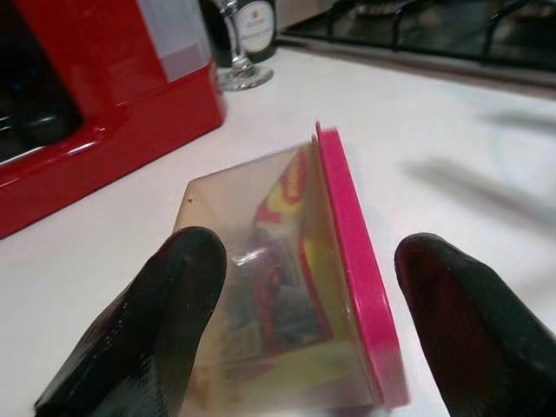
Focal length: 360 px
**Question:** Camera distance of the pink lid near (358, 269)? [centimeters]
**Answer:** 10.0 centimeters

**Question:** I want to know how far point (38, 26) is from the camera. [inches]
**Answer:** 8.4 inches

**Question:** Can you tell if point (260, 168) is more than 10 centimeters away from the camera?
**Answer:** yes

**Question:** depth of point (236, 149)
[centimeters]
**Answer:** 30.1 centimeters

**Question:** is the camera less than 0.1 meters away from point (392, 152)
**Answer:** no

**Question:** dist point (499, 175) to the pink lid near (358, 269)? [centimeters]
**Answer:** 16.7 centimeters

